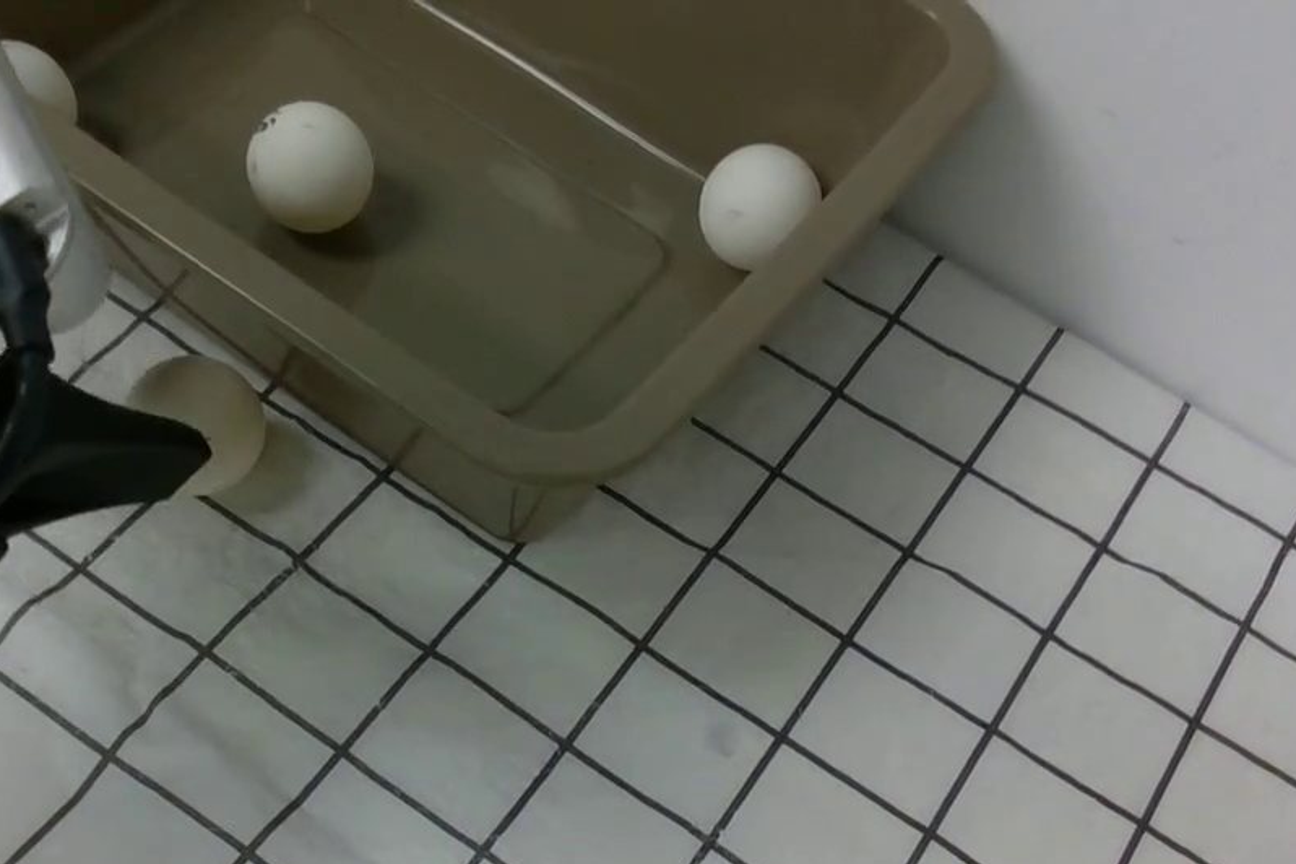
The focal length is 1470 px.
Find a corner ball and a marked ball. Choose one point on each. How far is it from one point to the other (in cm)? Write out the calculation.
Corner ball: pixel (757, 203), depth ≈ 47.5 cm
Marked ball: pixel (311, 168), depth ≈ 46.3 cm
Offset across the image ≈ 14.2 cm
Depth offset = 47.5 − 46.3 = 1.2 cm
Distance = √(offset across the image² + depth offset²) = √(14.2² + 1.2²) = 14.3 cm
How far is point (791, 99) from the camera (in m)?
0.48
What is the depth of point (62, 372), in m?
0.46
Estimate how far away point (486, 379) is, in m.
0.47
